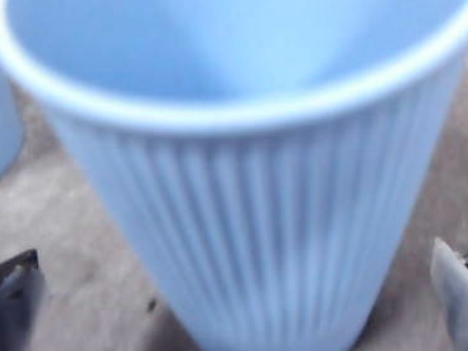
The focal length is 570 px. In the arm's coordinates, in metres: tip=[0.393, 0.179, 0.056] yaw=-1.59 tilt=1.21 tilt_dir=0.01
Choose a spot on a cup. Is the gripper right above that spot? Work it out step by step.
Cup: pixel (266, 140)
Where the gripper would land: (251, 349)
Offset right in the picture ≈ 0.006 m
Offset up in the picture ≈ -0.026 m (as if seen from straight overhead; perspective puts the point's pixel above the landing spot)
Picture right, in the arm's axes = (cos(yaw), sin(yaw)) = (cos(-1.59), sin(-1.59)) = (-0.019, -1.000)
Picture up, in the arm's axes = (-sin(yaw), cos(yaw)) = (1.000, -0.019)
Move = offset right × picture right + offset up × picture up = 0.006 × (-0.019, -1.000) + (-0.026) × (1.000, -0.019) = (-0.026, -0.006) m
New position = tip + move = (0.393, 0.179) + (-0.026, -0.006) = (0.367, 0.173) m
Distance to move = √((-0.026)² + (-0.006)²) = 0.027 m
Lined up (within 0.02 m)? 0.027 ≥ 0.02, so no
